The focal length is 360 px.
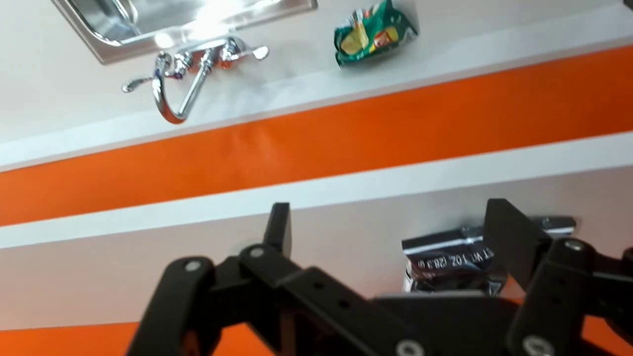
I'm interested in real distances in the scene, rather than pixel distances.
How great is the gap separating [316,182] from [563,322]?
0.21 meters

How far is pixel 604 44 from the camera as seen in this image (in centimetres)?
60.4

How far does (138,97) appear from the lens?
0.83 metres

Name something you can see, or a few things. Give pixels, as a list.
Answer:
- black packet (445, 257)

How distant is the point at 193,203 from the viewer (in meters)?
0.30

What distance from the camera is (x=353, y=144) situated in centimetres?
62.3

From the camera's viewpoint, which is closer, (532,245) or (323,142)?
(532,245)

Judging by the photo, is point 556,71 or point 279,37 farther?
point 279,37

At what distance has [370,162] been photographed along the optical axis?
23.24 inches

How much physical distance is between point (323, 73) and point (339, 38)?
4.56 inches

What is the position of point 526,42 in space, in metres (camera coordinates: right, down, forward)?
(0.373, -0.237, 0.650)

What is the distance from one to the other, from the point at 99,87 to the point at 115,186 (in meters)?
0.26

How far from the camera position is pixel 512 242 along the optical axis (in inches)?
5.41

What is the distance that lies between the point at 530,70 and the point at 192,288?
0.69 m

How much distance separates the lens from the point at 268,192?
28.4cm

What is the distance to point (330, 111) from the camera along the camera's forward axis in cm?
69.4

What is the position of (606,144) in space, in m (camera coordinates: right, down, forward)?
(0.183, -0.019, 0.231)

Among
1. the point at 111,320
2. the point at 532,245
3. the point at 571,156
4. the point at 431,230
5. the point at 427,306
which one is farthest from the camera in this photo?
the point at 111,320
